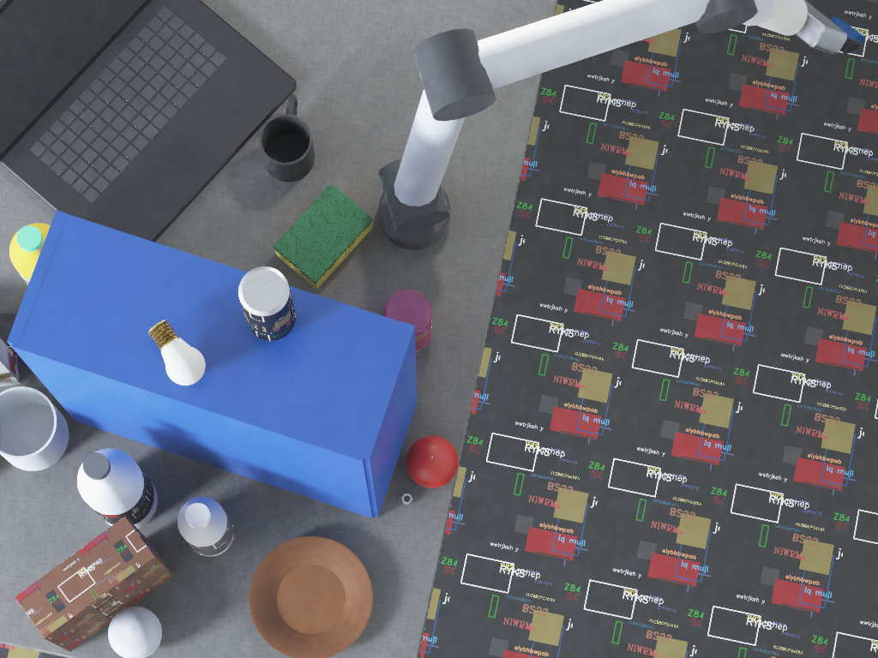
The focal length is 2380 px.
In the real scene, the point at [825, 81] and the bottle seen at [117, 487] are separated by 1.66 metres, point to point.
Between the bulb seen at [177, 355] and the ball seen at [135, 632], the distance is 0.53 metres.
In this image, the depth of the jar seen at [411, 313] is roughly 2.96 metres.
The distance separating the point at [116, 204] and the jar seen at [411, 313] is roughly 0.44 metres.
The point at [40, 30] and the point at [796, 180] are 1.43 metres apart.
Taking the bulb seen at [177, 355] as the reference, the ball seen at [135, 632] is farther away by 0.39 metres.
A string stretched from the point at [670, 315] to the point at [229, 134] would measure 1.03 metres.
